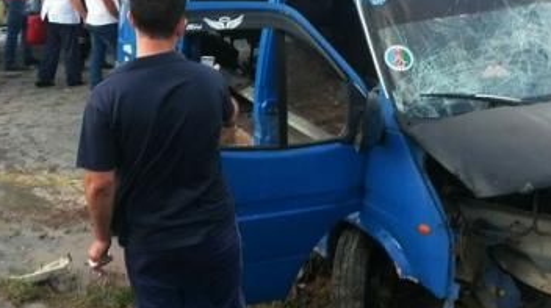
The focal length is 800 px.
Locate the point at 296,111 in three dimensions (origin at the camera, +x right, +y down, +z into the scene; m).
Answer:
(0.11, -0.22, 4.20)

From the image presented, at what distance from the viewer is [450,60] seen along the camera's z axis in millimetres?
3865

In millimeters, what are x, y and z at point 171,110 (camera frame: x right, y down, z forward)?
(-363, -153, 2806)

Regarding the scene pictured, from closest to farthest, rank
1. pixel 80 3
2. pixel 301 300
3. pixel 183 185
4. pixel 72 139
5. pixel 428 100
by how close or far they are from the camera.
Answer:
pixel 183 185 → pixel 428 100 → pixel 301 300 → pixel 72 139 → pixel 80 3

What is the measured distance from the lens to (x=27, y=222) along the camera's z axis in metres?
5.65

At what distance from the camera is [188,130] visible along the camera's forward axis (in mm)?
2836

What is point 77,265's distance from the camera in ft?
16.4

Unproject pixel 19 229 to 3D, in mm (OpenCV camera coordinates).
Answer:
(-1755, 514, 5549)

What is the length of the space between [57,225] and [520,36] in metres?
3.35

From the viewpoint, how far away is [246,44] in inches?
206

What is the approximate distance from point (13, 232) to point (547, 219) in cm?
356

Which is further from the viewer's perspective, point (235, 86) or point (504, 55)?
point (235, 86)

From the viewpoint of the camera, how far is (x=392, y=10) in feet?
12.9

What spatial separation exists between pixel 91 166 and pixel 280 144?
1159 mm

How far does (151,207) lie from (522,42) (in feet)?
6.96

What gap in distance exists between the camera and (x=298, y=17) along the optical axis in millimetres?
3698

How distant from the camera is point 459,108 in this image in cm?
371

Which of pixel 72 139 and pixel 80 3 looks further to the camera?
pixel 80 3

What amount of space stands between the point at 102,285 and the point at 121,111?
2.12 m

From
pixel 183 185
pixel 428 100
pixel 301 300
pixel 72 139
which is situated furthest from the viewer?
pixel 72 139

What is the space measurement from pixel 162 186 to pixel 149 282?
370 mm

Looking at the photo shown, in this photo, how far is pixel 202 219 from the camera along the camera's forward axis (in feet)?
9.64

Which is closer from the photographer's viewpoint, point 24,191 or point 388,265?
point 388,265
